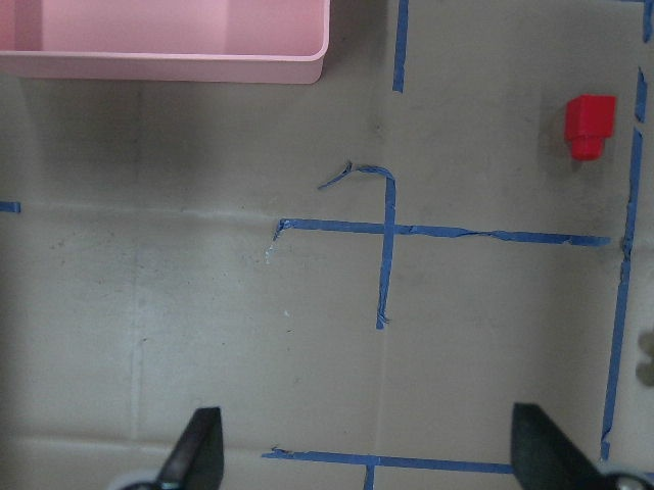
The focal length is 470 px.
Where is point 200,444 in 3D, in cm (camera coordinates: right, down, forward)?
(-3.4, 5.3, 12.3)

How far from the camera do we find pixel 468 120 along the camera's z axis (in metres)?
0.46

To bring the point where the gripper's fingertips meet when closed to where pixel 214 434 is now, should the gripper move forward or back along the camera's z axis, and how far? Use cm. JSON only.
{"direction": "back", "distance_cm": 2.4}

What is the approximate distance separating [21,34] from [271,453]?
48.9cm

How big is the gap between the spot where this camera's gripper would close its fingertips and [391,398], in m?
0.34

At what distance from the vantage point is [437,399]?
484 millimetres

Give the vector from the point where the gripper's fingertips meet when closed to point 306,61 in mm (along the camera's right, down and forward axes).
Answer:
(-32, -199, 205)

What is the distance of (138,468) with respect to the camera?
19.44 inches

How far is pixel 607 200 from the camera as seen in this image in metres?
0.47

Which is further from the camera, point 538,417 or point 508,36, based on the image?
point 508,36

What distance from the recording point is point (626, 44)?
0.46 metres

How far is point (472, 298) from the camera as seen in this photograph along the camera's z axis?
0.48 m

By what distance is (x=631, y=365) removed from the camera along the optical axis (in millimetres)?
478

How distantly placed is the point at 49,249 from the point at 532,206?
0.49m

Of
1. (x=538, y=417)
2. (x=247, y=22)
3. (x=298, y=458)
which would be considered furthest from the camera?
(x=298, y=458)

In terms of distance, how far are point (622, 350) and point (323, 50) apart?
16.24 inches

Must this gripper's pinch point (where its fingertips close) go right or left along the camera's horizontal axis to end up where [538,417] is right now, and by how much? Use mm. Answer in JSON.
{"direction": "right", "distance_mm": 47}

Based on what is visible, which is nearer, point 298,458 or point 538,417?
point 538,417

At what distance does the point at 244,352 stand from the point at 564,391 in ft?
1.08

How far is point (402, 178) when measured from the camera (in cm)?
46.9

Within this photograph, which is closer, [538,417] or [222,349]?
[538,417]

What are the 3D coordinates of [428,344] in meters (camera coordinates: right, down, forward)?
(0.097, 0.104, 0.480)

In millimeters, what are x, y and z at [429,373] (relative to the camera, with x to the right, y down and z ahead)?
(98, 134, 482)

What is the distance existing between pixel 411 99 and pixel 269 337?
0.909 feet

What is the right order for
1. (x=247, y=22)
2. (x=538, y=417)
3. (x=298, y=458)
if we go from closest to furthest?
(x=538, y=417), (x=247, y=22), (x=298, y=458)

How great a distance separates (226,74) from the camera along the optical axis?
0.43 metres

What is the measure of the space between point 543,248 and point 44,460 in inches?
22.12
